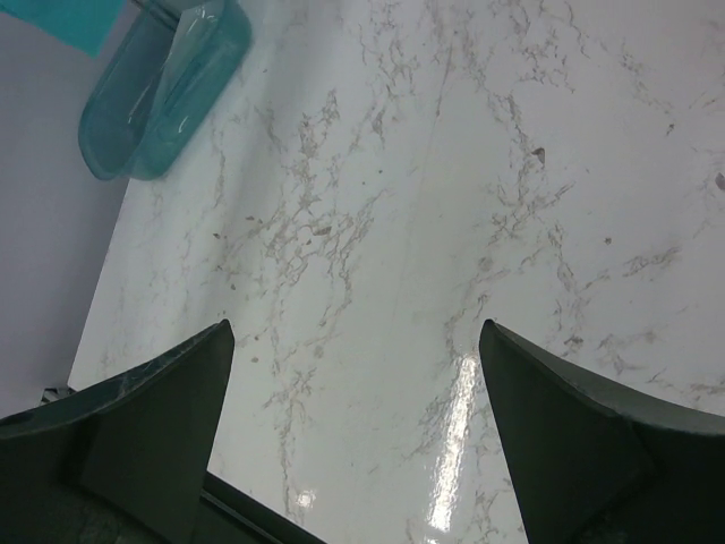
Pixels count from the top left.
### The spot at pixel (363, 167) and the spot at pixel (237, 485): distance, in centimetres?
Approx. 37.8 centimeters.

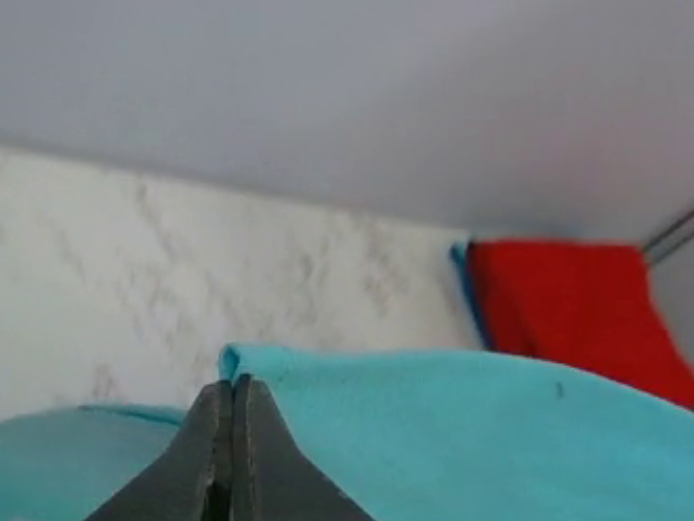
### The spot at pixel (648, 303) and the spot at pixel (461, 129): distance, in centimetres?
Approx. 30.5 centimeters.

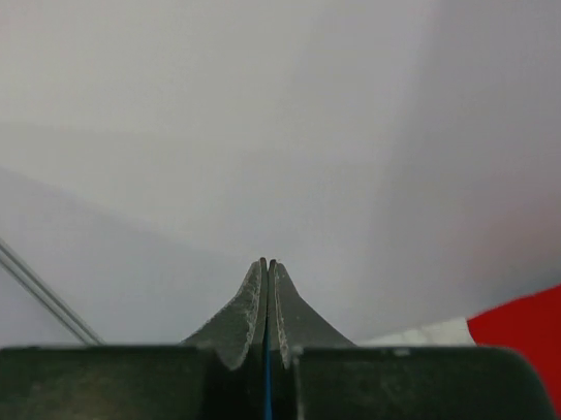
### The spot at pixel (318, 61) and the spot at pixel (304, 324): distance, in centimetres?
Approx. 57.7 centimeters.

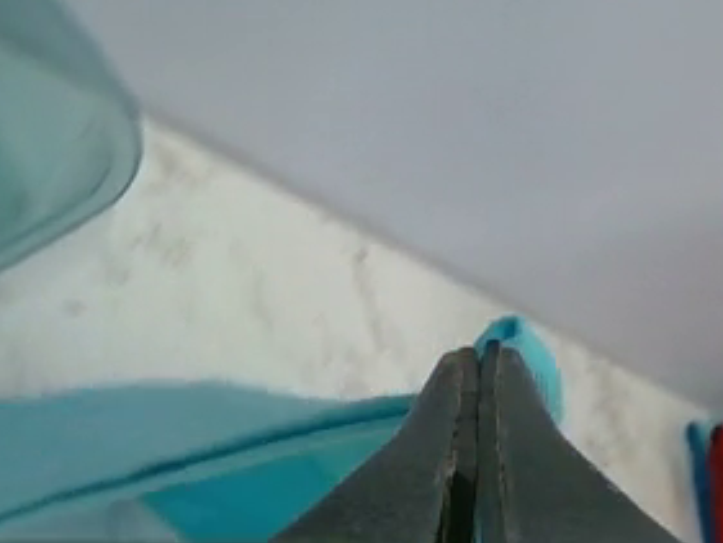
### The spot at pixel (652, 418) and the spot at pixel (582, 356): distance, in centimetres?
Approx. 9.2 centimeters.

